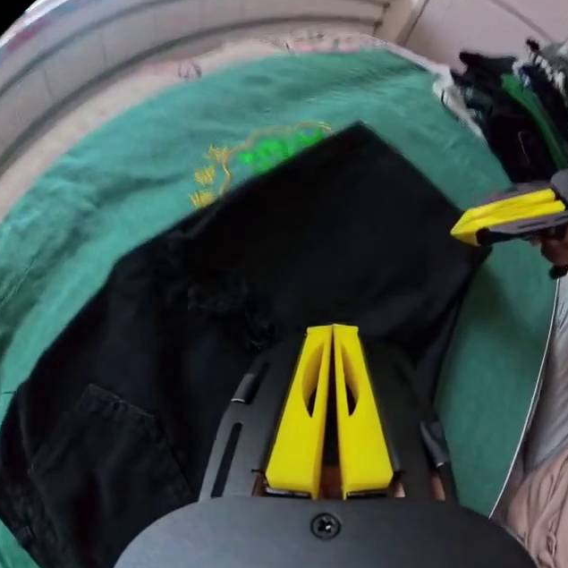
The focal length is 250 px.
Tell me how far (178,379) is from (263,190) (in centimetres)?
26.0

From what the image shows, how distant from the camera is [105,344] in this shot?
0.759ft

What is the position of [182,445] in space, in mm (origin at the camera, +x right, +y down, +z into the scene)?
(-110, 154, 213)

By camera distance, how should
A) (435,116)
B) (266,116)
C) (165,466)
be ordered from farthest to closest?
(435,116)
(266,116)
(165,466)

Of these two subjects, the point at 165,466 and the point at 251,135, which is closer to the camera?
the point at 165,466

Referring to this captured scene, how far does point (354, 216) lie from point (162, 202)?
27.8 centimetres

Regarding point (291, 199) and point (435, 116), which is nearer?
point (291, 199)

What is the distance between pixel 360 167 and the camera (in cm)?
39.2

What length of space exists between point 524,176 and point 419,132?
0.358m

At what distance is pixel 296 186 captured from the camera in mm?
355

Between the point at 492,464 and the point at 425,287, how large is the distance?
0.292m

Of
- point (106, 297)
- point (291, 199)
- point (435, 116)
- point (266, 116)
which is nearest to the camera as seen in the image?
point (106, 297)

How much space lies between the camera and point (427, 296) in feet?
1.012

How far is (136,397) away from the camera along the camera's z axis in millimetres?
221

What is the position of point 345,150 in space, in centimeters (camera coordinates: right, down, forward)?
(9.7, -23.6, 40.6)

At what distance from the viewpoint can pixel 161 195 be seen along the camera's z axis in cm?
35.4

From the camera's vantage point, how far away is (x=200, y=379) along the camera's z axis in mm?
241

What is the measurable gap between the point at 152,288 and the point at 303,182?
0.804 feet

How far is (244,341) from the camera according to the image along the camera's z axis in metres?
0.261

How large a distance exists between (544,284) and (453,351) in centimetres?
34.5

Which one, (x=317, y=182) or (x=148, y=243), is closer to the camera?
(x=148, y=243)

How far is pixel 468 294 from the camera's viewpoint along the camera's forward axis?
12.89 inches

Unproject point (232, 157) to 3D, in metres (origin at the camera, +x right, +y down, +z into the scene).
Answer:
(-0.089, -0.205, 0.389)
